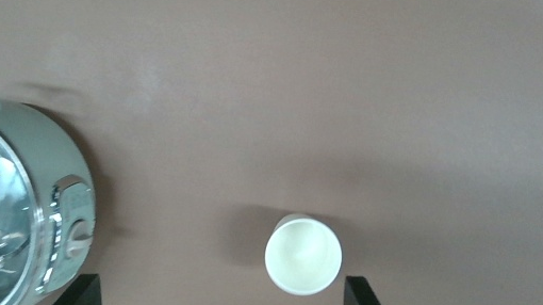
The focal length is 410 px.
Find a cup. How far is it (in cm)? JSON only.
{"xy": [302, 257], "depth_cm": 42.2}
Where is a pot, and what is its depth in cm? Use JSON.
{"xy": [0, 218], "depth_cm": 46.2}
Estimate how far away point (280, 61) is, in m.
0.493
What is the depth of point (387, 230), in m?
0.495
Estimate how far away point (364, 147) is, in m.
0.493
